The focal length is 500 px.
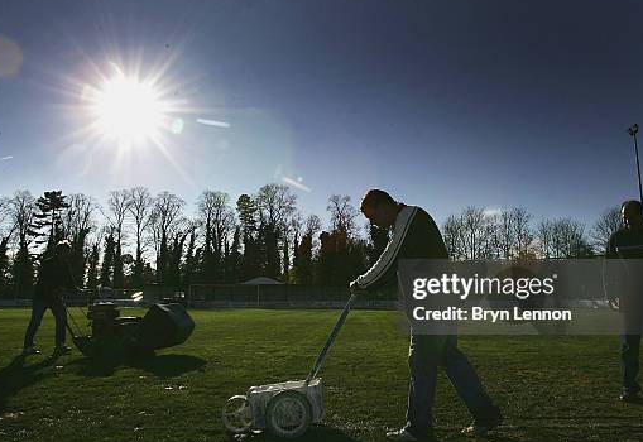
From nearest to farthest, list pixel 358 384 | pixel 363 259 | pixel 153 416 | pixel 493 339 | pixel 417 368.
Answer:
1. pixel 417 368
2. pixel 153 416
3. pixel 358 384
4. pixel 493 339
5. pixel 363 259

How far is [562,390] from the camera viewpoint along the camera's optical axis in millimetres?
5984

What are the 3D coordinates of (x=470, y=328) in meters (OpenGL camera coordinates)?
(4.75, -3.44, -16.05)

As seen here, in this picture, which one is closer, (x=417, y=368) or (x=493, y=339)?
(x=417, y=368)

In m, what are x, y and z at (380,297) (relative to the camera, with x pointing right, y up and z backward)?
(5.66, -7.28, -48.01)

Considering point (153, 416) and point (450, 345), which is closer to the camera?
point (450, 345)

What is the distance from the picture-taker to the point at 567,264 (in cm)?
4789

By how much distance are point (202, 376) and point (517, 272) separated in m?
26.2

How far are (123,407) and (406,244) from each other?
3.47 meters

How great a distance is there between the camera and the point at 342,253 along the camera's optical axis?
200ft

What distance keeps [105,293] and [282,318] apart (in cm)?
1341

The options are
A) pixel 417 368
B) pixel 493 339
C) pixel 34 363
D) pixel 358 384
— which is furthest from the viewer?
pixel 493 339

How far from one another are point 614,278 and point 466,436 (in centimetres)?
298

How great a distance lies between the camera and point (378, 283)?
416 cm

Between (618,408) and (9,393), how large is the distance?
6660 millimetres

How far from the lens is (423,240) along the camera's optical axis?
13.5 ft

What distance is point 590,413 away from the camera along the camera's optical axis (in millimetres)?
4913

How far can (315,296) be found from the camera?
5070 centimetres

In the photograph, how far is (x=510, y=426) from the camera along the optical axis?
448cm

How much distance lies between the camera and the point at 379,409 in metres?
5.16

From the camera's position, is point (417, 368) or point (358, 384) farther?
point (358, 384)

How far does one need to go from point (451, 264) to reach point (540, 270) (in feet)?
136

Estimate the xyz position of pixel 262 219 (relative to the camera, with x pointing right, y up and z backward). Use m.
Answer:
(-8.12, 0.25, -69.07)
